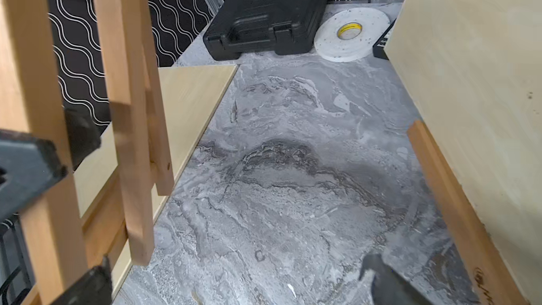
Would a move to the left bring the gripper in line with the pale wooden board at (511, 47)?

No

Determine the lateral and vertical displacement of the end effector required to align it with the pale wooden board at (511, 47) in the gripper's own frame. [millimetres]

Right by 181 millimetres; up by 54 millimetres

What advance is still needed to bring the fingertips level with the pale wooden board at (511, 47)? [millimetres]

123 millimetres

